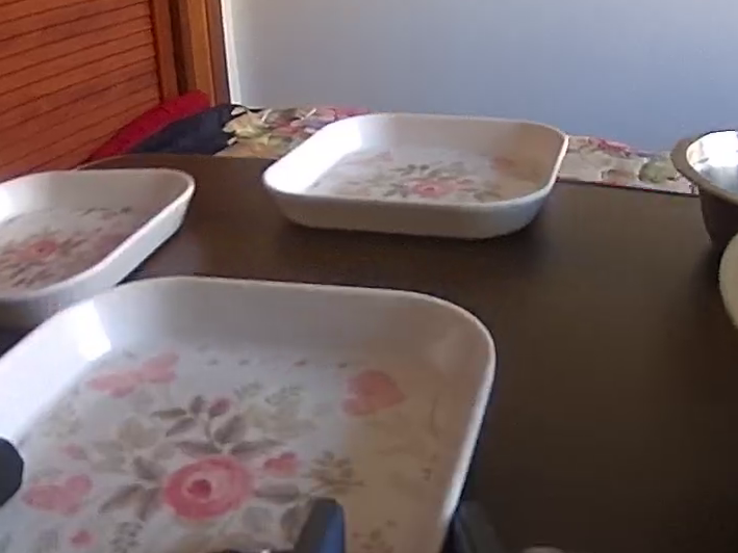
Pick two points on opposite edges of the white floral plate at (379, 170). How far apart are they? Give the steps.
Real span ≈ 15.1 cm
Edges: (269, 166), (554, 183)
Apparent span = √((554 - 269)² + (183 - 166)²) = 286 px
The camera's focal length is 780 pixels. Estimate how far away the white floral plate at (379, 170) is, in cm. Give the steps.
Distance from the camera = focal length × real span / apparent span = 780 × 15.1 / 286 = 41.2 cm
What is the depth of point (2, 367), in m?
0.190
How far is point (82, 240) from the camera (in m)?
0.375
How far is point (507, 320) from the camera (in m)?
0.295
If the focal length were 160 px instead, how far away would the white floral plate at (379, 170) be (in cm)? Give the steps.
Distance from the camera = focal length × real span / apparent span = 160 × 15.1 / 286 = 8.4 cm
